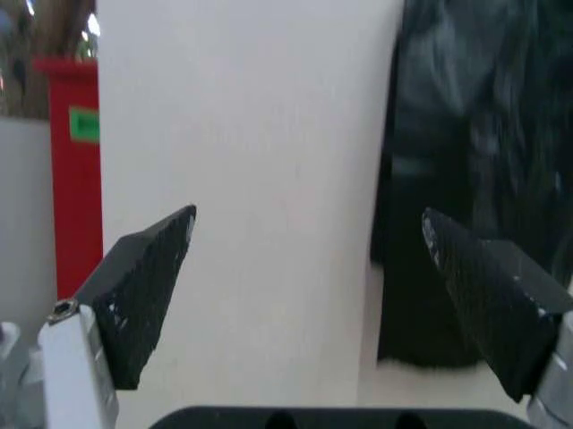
- Judging from the image, how far is point column 148, row 390 from point column 165, row 94 in cm? Just the number.
= 34.7
- Is point column 491, row 70 less than 80cm from the camera?
= Yep
- Is point column 165, row 94 at less than 29cm from the camera?
= Nope
- Using depth, how far is point column 491, row 70 from point column 392, row 358 in cm? Just the number.
= 31.1
